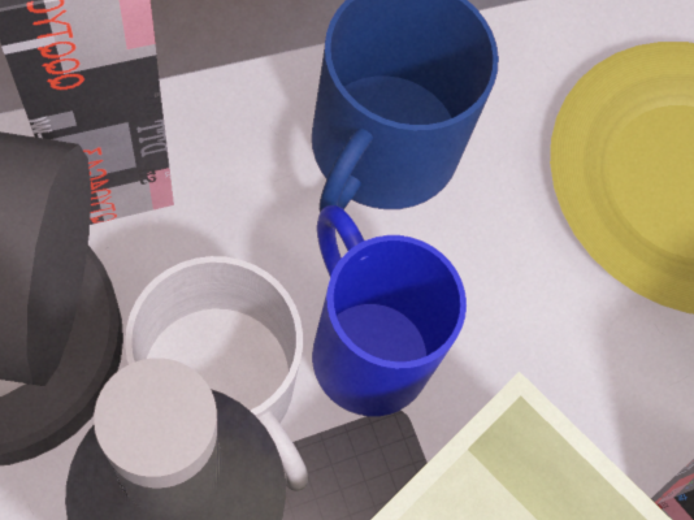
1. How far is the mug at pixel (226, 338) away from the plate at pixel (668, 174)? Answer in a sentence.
It comes to 0.283 meters.
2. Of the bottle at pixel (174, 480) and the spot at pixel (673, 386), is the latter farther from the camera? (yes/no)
Yes.
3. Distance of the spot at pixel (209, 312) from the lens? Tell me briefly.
Around 0.589 meters.
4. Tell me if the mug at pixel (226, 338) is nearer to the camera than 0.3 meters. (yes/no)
No.
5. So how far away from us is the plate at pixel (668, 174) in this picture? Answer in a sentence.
I'd estimate 0.649 meters.
